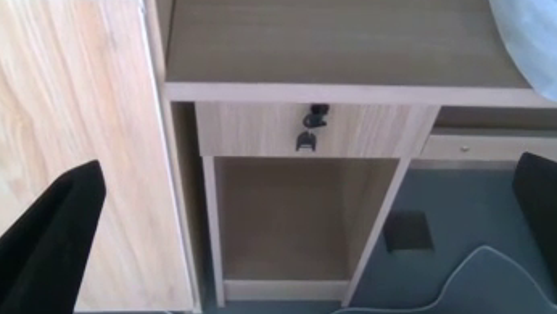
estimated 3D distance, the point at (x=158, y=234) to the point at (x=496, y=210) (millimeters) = 962
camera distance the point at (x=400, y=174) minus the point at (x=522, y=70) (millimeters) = 197
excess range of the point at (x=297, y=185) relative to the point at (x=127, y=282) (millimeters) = 273
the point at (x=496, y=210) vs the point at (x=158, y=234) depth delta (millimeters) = 551
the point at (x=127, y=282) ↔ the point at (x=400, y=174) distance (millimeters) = 572
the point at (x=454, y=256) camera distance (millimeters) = 1336
